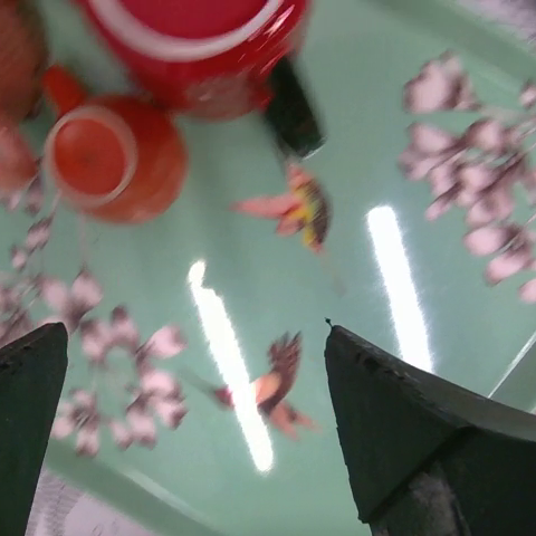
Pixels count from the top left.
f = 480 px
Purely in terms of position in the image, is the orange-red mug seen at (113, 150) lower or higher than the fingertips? The orange-red mug seen at (113, 150) is higher in the image.
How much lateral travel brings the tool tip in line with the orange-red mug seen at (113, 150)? Roughly 3.3 centimetres left.
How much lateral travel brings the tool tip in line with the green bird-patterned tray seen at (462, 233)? Roughly 13.2 centimetres right.
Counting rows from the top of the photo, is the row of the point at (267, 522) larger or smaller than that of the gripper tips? The row number is larger for the point at (267, 522).
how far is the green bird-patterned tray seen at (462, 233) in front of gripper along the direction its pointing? 8.6 centimetres from the fingertips.
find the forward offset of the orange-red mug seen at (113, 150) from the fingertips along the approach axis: Close to 7.9 centimetres.
